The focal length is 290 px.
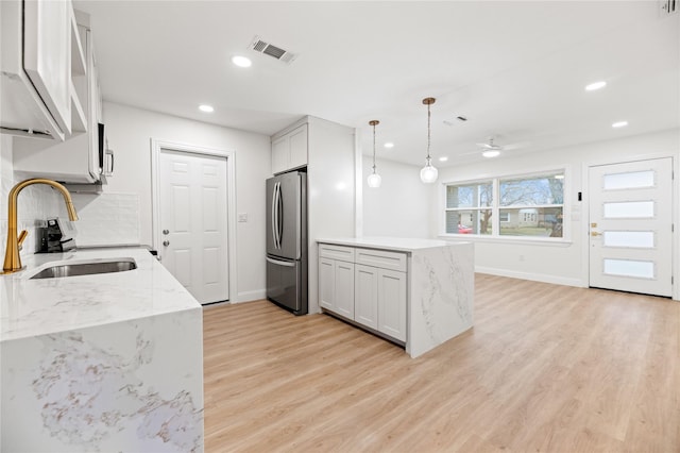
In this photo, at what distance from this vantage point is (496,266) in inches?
234

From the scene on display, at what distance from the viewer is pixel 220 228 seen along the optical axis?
3.96m

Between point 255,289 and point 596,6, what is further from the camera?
point 255,289

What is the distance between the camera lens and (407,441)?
1519mm

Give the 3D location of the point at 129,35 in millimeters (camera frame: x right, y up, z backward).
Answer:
(-1509, 1365, -2061)

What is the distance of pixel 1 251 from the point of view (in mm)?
1323

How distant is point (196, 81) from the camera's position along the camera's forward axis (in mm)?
2713

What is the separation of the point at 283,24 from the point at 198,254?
292cm

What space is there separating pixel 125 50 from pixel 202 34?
2.27ft

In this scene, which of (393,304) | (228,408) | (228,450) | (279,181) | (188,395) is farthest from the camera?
(279,181)

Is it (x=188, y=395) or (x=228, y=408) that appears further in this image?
(x=228, y=408)

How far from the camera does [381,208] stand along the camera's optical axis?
6.11m

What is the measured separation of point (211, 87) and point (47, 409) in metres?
2.92

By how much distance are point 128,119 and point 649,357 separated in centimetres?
551

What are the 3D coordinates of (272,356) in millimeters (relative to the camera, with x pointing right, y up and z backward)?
(-571, -1101, -2436)

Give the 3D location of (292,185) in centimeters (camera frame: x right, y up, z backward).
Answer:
(-58, 50, -355)

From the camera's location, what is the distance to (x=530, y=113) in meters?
3.56

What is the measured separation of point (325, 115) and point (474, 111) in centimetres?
180

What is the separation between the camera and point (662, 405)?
1.78 meters

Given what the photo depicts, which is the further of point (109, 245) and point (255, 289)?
point (255, 289)

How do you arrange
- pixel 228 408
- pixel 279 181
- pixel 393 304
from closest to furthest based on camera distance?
pixel 228 408 < pixel 393 304 < pixel 279 181

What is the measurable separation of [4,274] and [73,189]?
6.47 feet

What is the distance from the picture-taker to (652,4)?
1.81 metres
